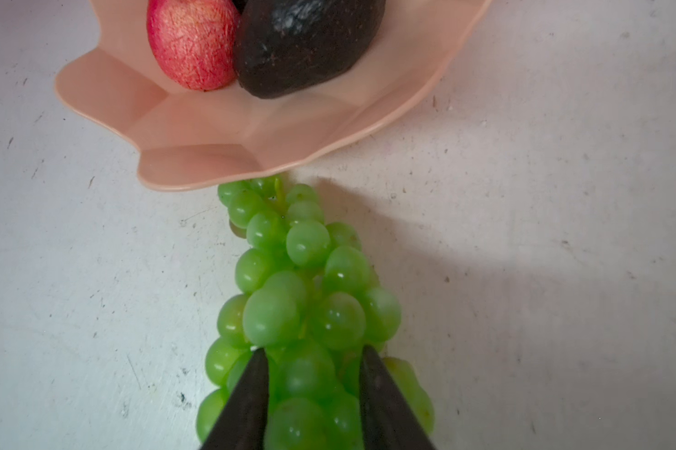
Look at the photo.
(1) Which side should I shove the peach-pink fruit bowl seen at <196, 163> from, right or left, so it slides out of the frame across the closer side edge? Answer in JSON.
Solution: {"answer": "right"}
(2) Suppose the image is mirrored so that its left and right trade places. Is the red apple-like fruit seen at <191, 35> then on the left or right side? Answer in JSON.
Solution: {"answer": "right"}
